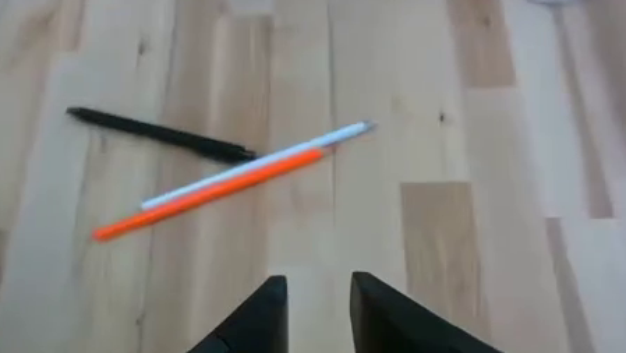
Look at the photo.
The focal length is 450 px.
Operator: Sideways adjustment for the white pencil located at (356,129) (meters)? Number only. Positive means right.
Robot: 0.046
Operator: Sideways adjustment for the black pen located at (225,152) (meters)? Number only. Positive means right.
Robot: -0.045
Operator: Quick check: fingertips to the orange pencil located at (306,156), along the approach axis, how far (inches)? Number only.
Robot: 8.3
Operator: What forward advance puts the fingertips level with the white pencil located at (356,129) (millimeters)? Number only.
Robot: 221
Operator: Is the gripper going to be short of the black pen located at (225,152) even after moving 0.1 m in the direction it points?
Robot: Yes
